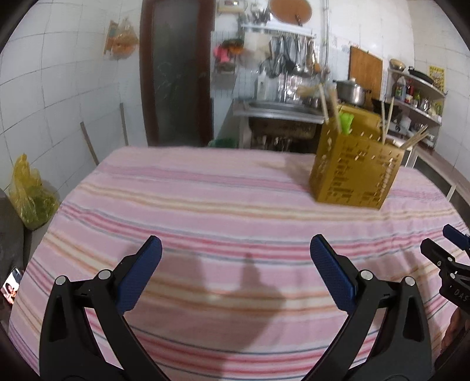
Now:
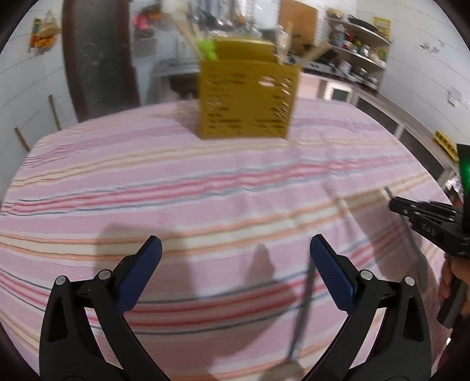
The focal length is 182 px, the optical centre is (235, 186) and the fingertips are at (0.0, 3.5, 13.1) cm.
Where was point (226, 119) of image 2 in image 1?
[342, 188]
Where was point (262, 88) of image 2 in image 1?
[374, 164]
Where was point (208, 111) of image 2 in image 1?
[332, 180]
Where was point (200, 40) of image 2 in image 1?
[341, 117]
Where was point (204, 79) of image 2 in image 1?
[338, 152]
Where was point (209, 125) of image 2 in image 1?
[329, 192]
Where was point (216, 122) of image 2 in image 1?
[335, 190]
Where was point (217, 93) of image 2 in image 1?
[342, 165]
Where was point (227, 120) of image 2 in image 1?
[342, 189]
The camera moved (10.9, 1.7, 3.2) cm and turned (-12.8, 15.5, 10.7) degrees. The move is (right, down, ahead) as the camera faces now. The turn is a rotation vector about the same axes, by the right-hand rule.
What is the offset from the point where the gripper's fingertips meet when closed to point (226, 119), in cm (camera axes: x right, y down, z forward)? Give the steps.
Same point in image 1: (342, 188)
Lens distortion: too large to triangulate
Depth by eye ≈ 26.6 cm
Right of the camera ≈ -1.2 cm
Down from the camera ≈ -10.4 cm
Offset = (right, down, depth) − fingertips = (-1.2, -10.4, 26.6) − (0.0, 3.5, 13.1) = (-1.2, -13.9, 13.5) cm
Would the fingertips close on that exact spot? no
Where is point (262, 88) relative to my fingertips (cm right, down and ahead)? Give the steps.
Same point in image 1: (374, 164)
Lens distortion: too large to triangulate
Depth by eye ≈ 23.5 cm
Right of the camera ≈ 4.0 cm
Down from the camera ≈ -14.4 cm
Offset = (right, down, depth) − fingertips = (4.0, -14.4, 23.5) − (0.0, 3.5, 13.1) = (4.0, -17.9, 10.4) cm
Would the fingertips close on that exact spot? no
